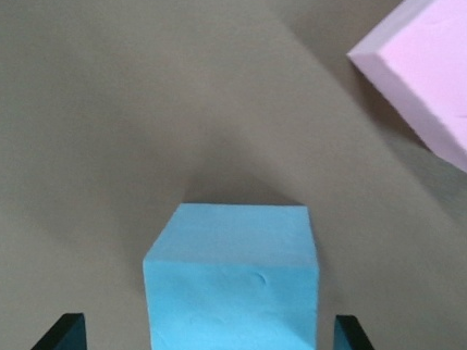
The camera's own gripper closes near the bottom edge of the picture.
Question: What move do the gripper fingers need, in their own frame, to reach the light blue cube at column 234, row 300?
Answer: 10 mm to the right, 26 mm up, 27 mm back

